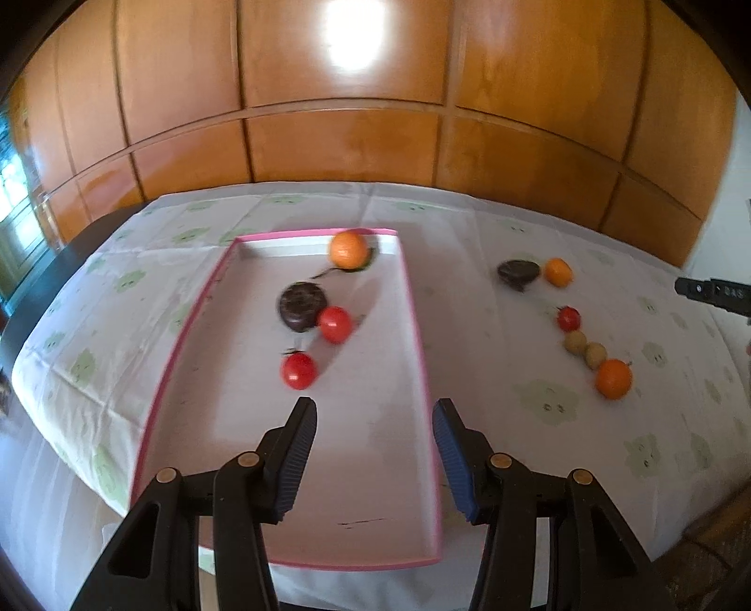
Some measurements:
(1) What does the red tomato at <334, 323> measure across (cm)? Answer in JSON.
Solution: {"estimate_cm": 3}
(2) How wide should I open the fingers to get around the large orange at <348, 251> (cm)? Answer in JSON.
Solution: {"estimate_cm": 4}
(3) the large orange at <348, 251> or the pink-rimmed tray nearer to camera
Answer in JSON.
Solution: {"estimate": "pink-rimmed tray"}
